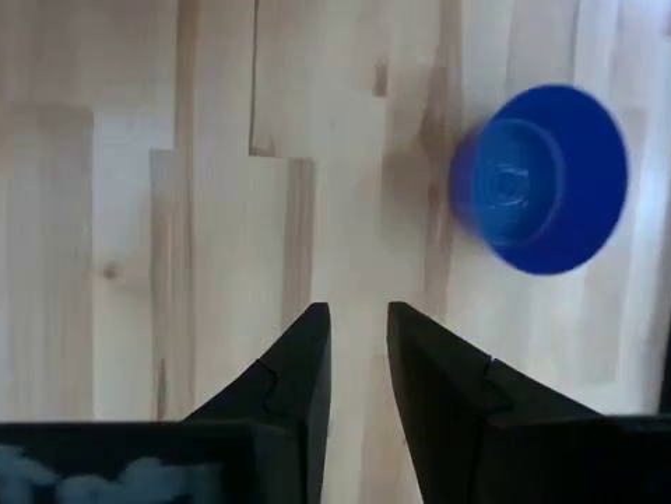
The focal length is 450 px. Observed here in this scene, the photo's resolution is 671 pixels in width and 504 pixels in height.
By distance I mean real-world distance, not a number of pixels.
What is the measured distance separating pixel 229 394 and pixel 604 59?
0.39 metres

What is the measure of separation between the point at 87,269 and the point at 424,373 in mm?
235

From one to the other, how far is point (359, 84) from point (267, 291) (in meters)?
0.14

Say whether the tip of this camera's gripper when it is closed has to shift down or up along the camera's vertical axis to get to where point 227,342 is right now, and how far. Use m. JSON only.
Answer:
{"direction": "down", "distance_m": 0.037}

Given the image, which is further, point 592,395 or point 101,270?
point 592,395

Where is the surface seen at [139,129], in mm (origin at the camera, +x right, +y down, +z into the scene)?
(-112, -69, 255)

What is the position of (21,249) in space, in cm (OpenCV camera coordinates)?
(-17.3, -0.1, 24.4)

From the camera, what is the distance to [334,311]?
297mm

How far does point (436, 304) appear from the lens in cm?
31.8

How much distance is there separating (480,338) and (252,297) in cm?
16.8

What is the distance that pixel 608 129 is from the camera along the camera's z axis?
295 mm

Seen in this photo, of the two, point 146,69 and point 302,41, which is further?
point 302,41

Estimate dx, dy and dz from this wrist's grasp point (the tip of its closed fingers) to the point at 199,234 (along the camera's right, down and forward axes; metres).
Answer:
(-0.090, -0.029, 0.161)

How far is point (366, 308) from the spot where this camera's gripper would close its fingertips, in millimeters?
195

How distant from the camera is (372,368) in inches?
12.11

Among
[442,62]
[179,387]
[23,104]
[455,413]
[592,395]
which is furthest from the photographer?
[592,395]

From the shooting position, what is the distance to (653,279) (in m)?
0.37

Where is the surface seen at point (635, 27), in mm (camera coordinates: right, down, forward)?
(226, -169, 343)

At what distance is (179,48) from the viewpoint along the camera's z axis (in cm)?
25.7

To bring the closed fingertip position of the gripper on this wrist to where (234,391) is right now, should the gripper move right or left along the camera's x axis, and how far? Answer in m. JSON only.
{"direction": "left", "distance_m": 0.023}

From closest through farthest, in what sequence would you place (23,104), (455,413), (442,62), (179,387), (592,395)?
(455,413)
(23,104)
(179,387)
(442,62)
(592,395)

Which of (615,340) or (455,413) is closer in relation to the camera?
(455,413)

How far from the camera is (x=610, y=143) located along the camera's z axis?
0.980 ft

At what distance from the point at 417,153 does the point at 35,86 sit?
8.92 inches

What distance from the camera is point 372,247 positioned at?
0.988 ft

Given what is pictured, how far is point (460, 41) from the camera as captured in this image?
0.30 meters

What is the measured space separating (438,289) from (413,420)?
0.24m
